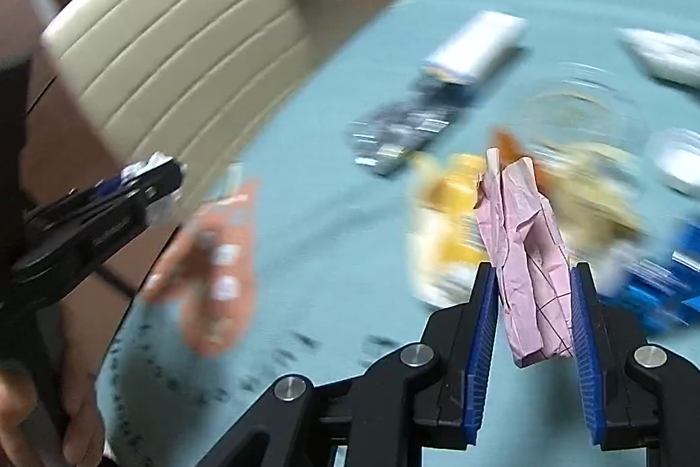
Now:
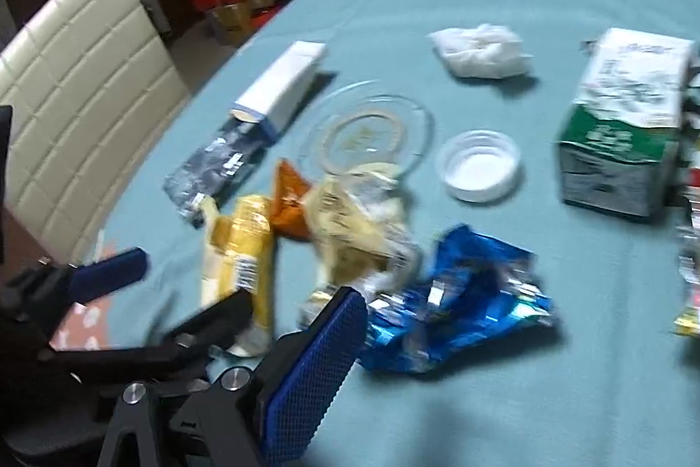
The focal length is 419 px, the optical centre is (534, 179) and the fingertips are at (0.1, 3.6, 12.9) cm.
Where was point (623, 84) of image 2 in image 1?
out of view
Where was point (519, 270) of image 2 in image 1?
out of view
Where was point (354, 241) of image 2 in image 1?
[609, 213]
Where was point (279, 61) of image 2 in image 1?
[472, 27]
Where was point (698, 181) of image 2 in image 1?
out of view
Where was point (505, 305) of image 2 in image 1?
out of view
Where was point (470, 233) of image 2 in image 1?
out of view
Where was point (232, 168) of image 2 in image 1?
[437, 126]
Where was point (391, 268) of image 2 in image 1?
[636, 240]
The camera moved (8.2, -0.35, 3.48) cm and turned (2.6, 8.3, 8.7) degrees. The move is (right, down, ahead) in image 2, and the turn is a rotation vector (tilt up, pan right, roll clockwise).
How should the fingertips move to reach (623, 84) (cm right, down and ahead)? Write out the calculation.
Match in image 1: out of view, so can't triangulate
Estimated depth ~ 20.1 cm
Right of the camera ~ 4.4 cm
Down from the camera ~ -4.7 cm
From the fingertips = (right, down, depth) - fingertips = (4.4, -4.7, 20.1) - (0.1, 3.6, 12.9) = (4.3, -8.3, 7.2) cm
Would the fingertips close on that exact spot? no
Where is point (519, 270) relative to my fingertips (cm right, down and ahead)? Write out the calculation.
Match in image 1: out of view, so can't triangulate
Estimated depth ~ 16.1 cm
Right of the camera = (x - centre x) * depth / focal length = (519 - 534) * 16.1 / 419 = -0.6 cm
Down from the camera = (y - centre y) * depth / focal length = (270 - 179) * 16.1 / 419 = 3.5 cm
From the fingertips = (right, down, depth) - fingertips = (-0.6, 3.5, 16.1) - (0.1, 3.6, 12.9) = (-0.7, -0.1, 3.2) cm
Would the fingertips close on that exact spot? no
